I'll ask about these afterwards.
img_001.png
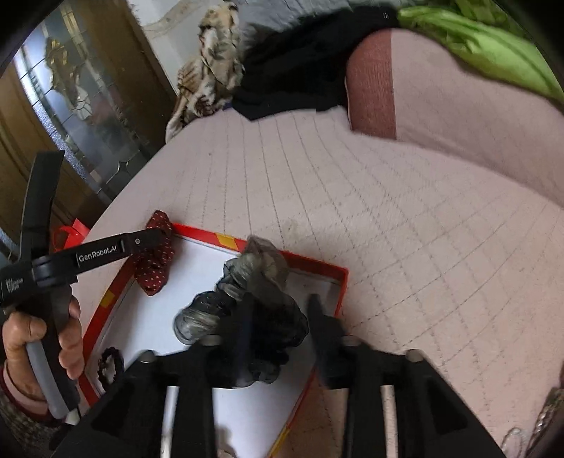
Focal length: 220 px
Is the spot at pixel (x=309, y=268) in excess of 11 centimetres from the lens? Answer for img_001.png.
yes
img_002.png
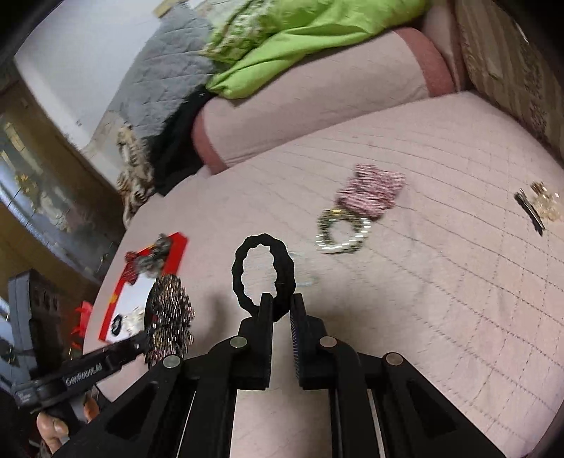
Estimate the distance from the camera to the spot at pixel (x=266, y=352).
Depth: 7.8 centimetres.
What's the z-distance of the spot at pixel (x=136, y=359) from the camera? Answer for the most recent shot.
Depth: 29.9 centimetres.
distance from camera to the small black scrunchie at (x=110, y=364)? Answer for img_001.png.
It's roughly 17.1 centimetres from the lens.
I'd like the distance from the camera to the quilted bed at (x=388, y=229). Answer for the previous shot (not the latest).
Depth: 20.3 centimetres.
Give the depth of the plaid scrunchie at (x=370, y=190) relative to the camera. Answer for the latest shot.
Its depth is about 23.5 centimetres.
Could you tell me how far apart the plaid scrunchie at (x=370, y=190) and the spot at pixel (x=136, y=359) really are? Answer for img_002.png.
approx 47.2 centimetres
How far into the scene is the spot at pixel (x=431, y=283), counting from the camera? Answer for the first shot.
Roughly 15.7 centimetres from the viewpoint.
